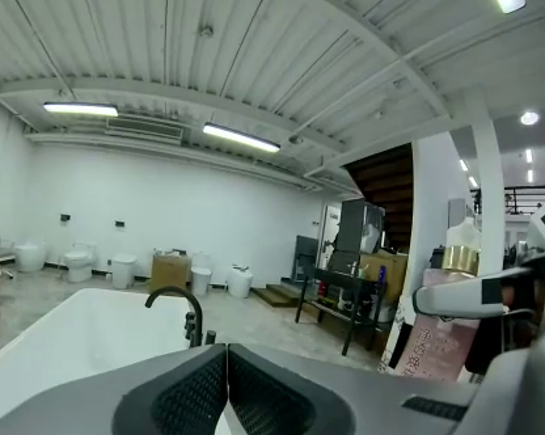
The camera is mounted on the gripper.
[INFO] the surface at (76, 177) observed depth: 2.58 m
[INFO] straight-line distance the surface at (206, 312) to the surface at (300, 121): 3.03 m
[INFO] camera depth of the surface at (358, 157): 3.22 m
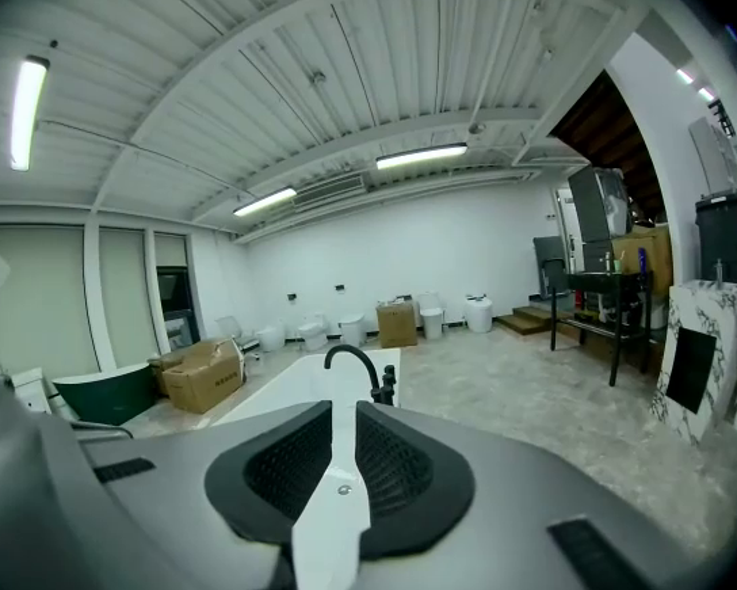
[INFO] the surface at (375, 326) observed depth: 3.88 m
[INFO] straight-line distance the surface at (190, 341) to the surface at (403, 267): 4.16 m
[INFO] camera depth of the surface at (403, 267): 3.72 m
